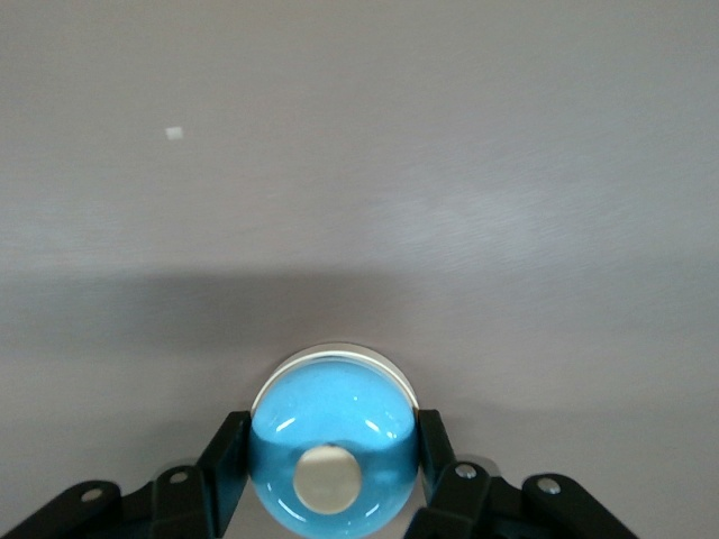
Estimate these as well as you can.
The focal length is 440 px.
Out of the spot at pixel 642,367 and the blue bell @ 333,444, the one further from the camera is the spot at pixel 642,367.
The spot at pixel 429,374 and the blue bell @ 333,444 are 5.4 centimeters apart.
The camera is separated from the spot at pixel 398,246 by 16.7 centimeters.
When the spot at pixel 429,374 and the spot at pixel 437,491 are compared by distance to the camera, the closer is the spot at pixel 437,491.
Relative to the camera, the spot at pixel 252,125 sits at a depth of 16.6 centimeters.
The distance between the lens and the spot at pixel 100,264 is 16.6 centimeters.
